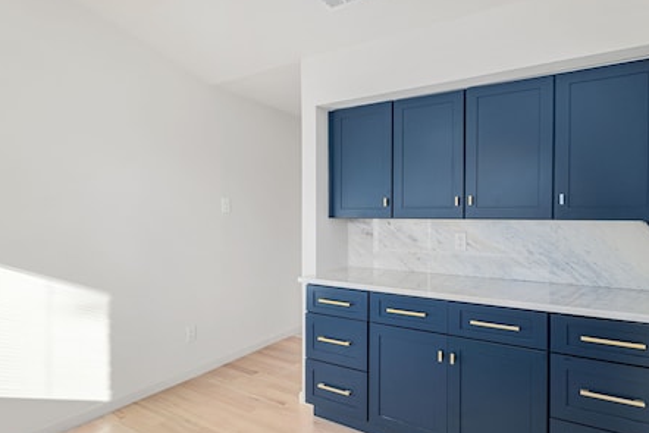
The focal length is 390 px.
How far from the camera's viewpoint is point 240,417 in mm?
2746

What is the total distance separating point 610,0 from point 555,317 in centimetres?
158

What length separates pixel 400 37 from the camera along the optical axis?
2.57m

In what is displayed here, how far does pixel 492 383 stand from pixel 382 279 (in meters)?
0.96

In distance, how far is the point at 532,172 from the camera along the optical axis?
7.09 ft

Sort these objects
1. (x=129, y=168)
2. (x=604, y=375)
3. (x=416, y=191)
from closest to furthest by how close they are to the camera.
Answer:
(x=604, y=375)
(x=416, y=191)
(x=129, y=168)

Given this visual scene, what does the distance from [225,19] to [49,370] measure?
2.57 m

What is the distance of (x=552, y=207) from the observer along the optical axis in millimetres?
2089

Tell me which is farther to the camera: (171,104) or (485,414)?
(171,104)

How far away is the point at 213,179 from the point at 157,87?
2.78 feet

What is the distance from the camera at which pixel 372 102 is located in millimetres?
2807

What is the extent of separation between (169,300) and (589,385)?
9.98 ft

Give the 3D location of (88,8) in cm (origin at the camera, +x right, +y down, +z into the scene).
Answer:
(-159, -141, 300)

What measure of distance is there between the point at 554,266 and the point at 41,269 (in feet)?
10.6

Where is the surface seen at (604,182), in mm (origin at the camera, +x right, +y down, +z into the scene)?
(1460, -174, 1936)

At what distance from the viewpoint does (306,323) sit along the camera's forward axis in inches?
110

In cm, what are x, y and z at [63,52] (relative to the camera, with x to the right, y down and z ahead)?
(-168, -106, 285)

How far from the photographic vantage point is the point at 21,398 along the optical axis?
97.9 inches

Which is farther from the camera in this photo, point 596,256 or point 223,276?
point 223,276

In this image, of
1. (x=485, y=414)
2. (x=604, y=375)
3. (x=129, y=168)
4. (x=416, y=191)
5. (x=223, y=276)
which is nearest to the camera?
(x=604, y=375)

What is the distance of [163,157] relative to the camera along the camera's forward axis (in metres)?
3.38

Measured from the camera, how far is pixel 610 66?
6.44ft

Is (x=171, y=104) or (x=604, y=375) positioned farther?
(x=171, y=104)
